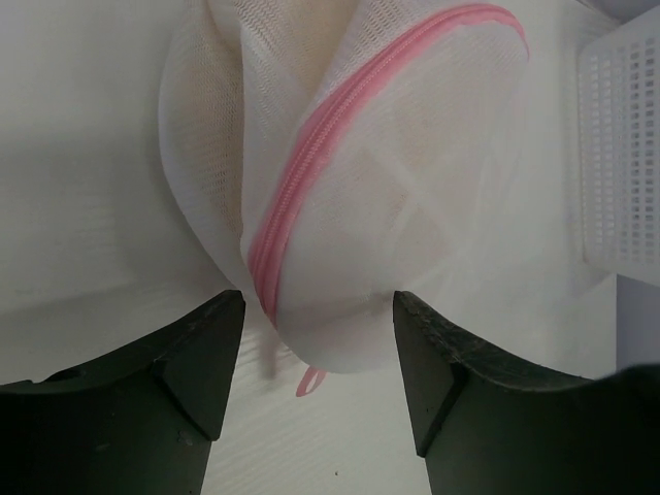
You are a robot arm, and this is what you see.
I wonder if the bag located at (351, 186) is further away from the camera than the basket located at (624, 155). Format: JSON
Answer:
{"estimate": false}
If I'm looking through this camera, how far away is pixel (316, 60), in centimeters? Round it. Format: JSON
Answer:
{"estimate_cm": 11}
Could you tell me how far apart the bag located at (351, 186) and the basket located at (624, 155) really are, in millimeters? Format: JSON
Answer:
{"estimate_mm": 486}
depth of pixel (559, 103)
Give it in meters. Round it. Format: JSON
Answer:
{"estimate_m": 0.46}
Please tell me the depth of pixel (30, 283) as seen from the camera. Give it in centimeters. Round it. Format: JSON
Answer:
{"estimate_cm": 14}
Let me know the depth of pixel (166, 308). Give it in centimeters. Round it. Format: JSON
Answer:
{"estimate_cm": 17}
